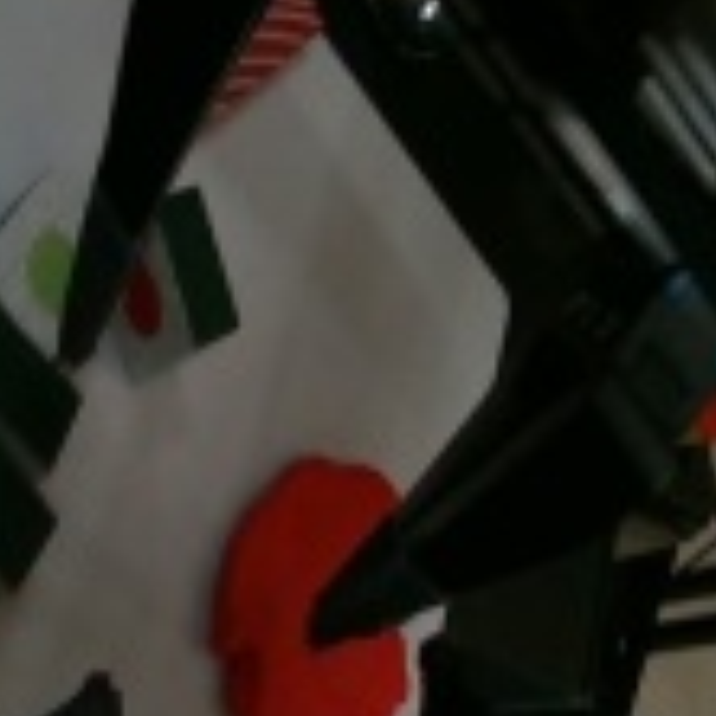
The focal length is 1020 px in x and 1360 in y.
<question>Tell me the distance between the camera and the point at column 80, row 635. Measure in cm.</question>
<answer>Roughly 30.1 cm from the viewpoint.</answer>
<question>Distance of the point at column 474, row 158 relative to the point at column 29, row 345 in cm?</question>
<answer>The distance is about 27.9 cm.</answer>
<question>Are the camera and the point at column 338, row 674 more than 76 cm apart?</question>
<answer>no</answer>
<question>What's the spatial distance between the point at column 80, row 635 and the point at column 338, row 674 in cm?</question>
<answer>Looks like 10.2 cm.</answer>
